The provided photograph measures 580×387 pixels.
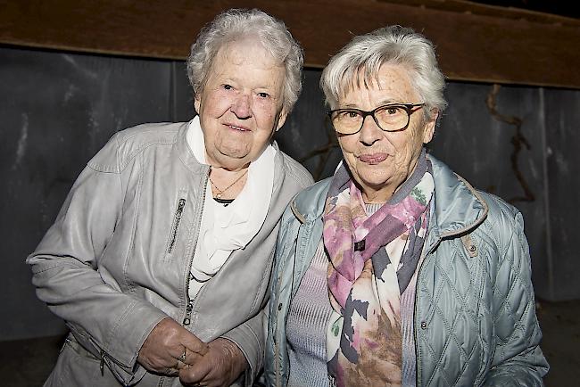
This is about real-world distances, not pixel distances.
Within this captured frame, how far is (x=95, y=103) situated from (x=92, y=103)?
20 millimetres

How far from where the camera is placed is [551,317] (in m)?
3.88

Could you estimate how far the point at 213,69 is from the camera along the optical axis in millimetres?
1548

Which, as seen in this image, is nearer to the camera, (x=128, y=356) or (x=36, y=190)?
(x=128, y=356)

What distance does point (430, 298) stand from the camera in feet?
4.21

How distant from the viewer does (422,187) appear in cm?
146

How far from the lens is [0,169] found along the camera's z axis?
109 inches

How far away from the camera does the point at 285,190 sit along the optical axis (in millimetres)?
1708

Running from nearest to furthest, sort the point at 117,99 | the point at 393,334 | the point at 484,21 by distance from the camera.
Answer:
the point at 393,334 < the point at 117,99 < the point at 484,21

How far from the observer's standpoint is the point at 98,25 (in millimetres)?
2688

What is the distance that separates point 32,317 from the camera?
9.50 ft

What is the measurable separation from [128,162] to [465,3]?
3020mm

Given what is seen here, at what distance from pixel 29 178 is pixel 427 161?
2329 mm

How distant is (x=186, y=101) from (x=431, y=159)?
6.28ft

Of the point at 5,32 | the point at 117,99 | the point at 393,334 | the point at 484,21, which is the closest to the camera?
the point at 393,334

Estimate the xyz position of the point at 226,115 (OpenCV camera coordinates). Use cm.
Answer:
(-20, -24, 151)

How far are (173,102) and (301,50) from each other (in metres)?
1.57

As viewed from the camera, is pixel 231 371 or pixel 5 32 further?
pixel 5 32

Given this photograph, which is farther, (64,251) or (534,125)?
(534,125)

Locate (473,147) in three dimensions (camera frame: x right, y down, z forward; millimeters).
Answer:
(1460, -366, 3930)

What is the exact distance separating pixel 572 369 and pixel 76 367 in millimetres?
2887

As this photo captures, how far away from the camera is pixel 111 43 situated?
2.72 meters

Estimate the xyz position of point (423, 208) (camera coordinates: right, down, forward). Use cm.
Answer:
(38, 4, 141)
